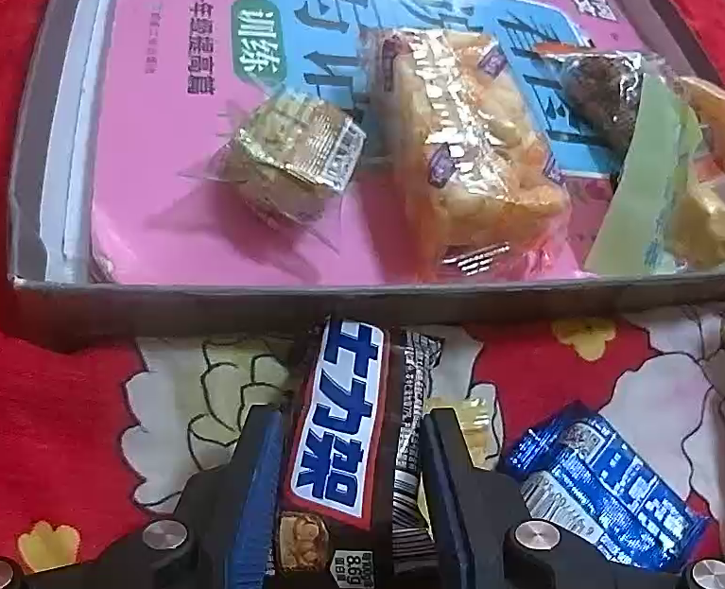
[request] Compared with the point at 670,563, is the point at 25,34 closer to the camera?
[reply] No
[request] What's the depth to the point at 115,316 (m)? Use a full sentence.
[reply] From the viewpoint of this photo, the point at 115,316 is 0.128 m away.
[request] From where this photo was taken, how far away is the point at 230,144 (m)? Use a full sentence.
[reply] The range from the camera to the point at 230,144 is 0.152 m.
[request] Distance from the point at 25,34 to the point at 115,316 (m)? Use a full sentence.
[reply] The 3D distance between the point at 115,316 and the point at 25,34 comes to 0.122 m.
